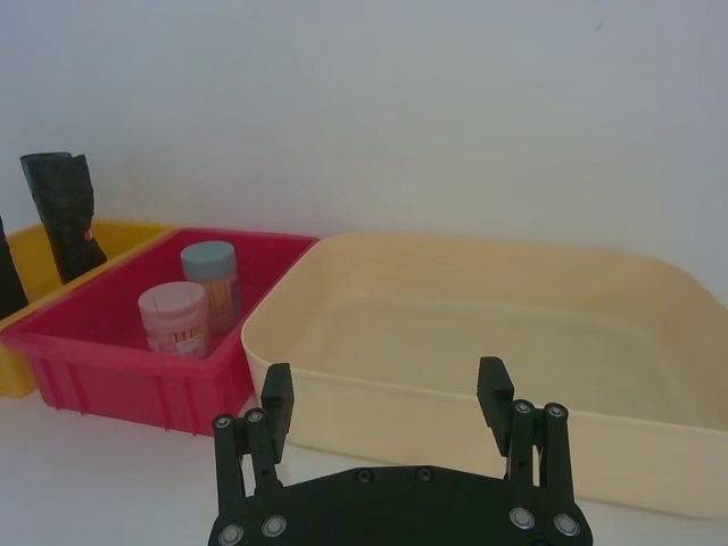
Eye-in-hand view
which is nearer, the point at <436, 99> or the point at <122, 222>
Comparing the point at <436, 99> with the point at <122, 222>, the nearer to the camera is the point at <436, 99>.
Does the point at <446, 303> lie farther from the camera than the point at <704, 21>?
Yes
In three-dimensional space, how far apart are the point at <436, 99> and the cream tub at pixel <478, 330>? Measure in millimetres. No need to be exact.
distance from the point at <436, 99> to the cream tub at pixel <478, 330> is roughly 233 millimeters
Is the point at <514, 367> more remote from the camera than the point at <355, 232>?
No
Quick sanity check: the cream tub at pixel <478, 330> more than 200 millimeters out from the camera?
Yes
What is the distance between the camera and the point at <185, 245>? Measure in millimetres. No need to be exact.
The range from the camera to the point at <185, 245> is 525 millimeters.
